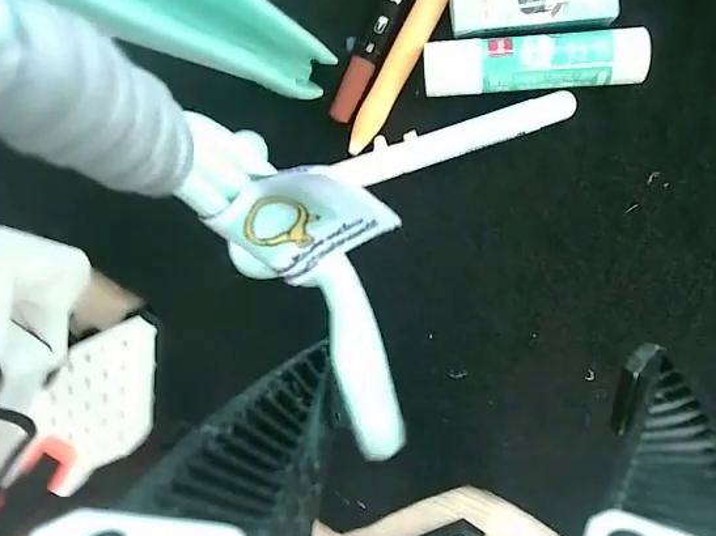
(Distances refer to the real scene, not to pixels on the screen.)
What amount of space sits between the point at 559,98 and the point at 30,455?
0.852ft

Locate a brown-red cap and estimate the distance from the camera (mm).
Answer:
(351, 89), 241 mm

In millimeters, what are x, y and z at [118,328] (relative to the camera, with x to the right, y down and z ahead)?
(-104, 26, 265)

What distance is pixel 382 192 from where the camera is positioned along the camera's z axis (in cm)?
25.3

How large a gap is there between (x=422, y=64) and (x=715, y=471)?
199 millimetres

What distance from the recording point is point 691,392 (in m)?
0.101

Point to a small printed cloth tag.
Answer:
[306, 230]

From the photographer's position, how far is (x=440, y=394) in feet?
0.851

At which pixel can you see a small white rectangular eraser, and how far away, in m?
[533,1], 0.226 m

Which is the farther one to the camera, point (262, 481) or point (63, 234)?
point (63, 234)

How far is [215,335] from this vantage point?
27.1cm

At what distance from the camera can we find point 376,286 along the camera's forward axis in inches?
10.16

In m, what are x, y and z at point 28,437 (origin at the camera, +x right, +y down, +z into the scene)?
(-0.131, 0.068, 0.246)

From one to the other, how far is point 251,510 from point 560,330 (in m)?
0.191

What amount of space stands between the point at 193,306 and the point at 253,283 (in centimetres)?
3.0

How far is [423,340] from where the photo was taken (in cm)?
25.8

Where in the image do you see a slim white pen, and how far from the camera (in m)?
(474,136), 0.228 m

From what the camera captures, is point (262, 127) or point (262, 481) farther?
point (262, 127)

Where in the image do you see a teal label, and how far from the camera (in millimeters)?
[539, 60], 226 millimeters

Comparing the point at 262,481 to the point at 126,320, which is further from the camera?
the point at 126,320

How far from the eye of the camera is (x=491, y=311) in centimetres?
25.2

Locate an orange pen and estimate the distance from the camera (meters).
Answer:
(415, 45), 0.238 meters

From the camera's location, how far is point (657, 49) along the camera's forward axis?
0.229m
